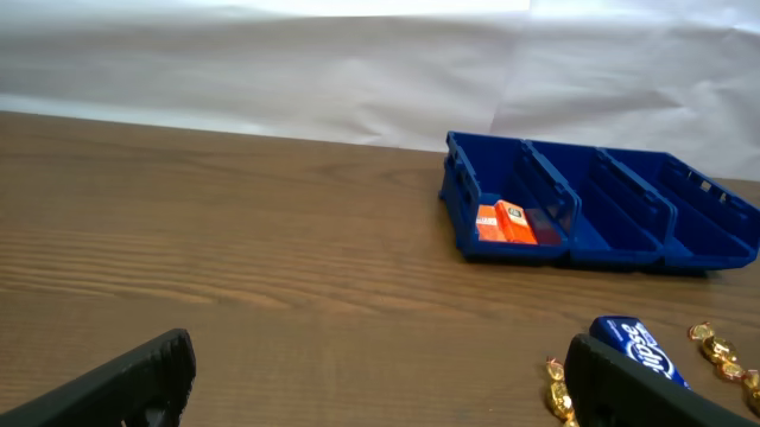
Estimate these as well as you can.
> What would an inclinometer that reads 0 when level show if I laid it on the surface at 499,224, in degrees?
about 15°
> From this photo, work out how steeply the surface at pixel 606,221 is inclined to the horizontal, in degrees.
about 88°
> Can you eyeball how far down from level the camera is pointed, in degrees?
about 33°
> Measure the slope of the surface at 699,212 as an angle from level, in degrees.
about 86°
